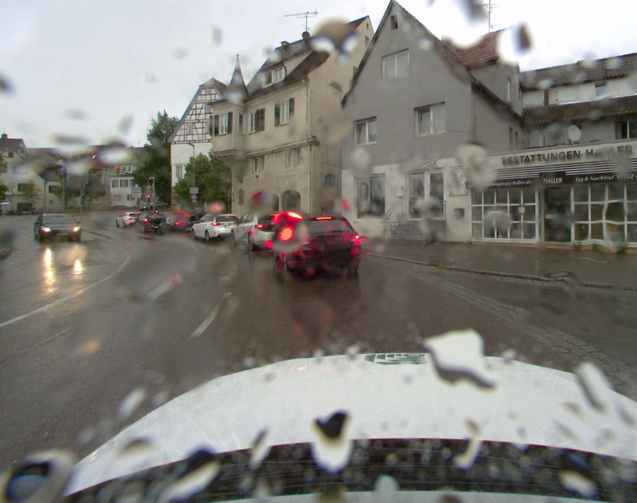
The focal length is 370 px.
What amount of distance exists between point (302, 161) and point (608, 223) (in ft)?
54.4

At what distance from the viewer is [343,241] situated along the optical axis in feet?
27.6

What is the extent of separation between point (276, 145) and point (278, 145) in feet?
0.86

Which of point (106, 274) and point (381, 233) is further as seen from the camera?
point (381, 233)

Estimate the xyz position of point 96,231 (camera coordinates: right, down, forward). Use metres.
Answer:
(-17.12, -1.83, 33.72)

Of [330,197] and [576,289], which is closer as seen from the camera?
[576,289]

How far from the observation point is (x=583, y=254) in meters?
10.3

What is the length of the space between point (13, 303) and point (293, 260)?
511 centimetres

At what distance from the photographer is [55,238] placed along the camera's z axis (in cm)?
2409

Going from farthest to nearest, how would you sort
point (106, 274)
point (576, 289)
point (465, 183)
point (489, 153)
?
point (489, 153) > point (465, 183) > point (106, 274) > point (576, 289)

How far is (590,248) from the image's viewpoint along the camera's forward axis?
1114cm

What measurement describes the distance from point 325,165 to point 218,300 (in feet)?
55.7

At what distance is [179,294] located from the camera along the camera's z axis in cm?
794

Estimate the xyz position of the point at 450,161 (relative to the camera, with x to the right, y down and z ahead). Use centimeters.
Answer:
(581, -384, 1522)

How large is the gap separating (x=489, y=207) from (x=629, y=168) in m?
5.14

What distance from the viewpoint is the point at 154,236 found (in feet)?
106

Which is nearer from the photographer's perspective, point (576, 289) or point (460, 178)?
point (576, 289)

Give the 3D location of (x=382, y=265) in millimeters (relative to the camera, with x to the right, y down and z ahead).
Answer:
(1825, 372, 10106)

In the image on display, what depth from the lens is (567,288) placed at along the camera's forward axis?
6553 mm

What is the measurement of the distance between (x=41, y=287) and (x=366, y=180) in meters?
13.5

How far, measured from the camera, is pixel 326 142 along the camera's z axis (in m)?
22.8

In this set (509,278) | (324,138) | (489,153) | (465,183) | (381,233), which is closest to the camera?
(509,278)

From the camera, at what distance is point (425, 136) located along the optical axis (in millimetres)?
16038
